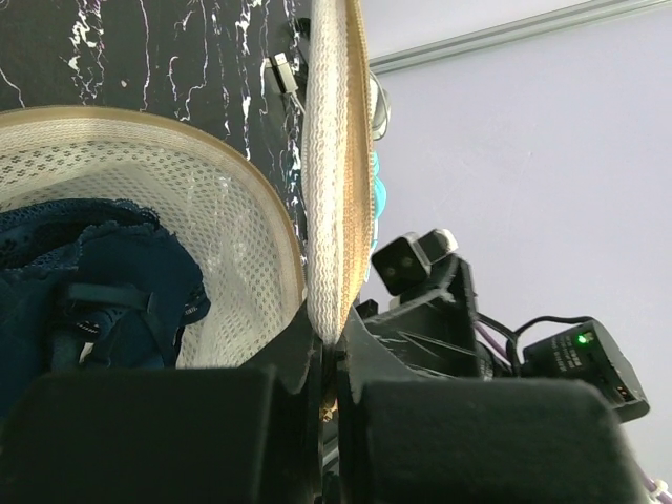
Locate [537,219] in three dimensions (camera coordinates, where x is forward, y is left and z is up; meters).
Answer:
(0.742, -0.363, 0.065)

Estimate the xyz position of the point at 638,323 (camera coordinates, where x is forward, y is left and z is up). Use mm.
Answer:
(667, -497, -112)

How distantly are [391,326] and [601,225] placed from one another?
26.05 inches

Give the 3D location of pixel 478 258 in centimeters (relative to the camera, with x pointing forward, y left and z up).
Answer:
(76.4, -26.3, -0.6)

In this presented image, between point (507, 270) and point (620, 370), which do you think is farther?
point (507, 270)

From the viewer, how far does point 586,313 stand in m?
0.69

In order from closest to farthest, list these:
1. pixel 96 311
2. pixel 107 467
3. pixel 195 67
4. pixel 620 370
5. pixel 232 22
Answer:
pixel 107 467
pixel 96 311
pixel 620 370
pixel 195 67
pixel 232 22

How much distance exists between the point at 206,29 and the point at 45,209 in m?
0.28

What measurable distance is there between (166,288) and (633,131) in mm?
819

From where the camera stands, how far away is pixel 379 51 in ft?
2.87

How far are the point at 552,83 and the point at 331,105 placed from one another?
2.730ft

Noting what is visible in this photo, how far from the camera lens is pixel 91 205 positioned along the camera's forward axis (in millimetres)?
186

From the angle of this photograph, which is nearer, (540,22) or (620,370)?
(620,370)

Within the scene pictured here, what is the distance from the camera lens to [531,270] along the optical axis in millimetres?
731

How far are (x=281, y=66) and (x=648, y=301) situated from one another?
680mm

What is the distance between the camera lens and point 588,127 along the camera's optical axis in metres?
0.74

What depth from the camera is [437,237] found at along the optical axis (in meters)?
0.32

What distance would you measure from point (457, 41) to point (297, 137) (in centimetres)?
48.8

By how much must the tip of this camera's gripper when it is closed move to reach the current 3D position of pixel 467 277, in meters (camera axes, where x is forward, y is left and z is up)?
(0.122, -0.088, 0.005)

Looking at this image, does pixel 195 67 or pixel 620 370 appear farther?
pixel 195 67

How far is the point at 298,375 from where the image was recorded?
0.261 feet

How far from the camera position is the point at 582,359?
0.26 meters

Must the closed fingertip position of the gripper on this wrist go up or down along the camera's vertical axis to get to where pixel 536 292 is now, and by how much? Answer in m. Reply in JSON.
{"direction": "down", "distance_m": 0.046}

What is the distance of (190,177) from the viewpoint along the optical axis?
0.675ft

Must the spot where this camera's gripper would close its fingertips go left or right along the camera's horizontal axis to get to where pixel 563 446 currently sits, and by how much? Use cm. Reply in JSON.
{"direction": "right", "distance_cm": 1.9}

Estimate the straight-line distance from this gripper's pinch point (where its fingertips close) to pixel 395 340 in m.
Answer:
0.07

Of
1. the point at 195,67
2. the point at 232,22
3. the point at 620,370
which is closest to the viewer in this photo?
the point at 620,370
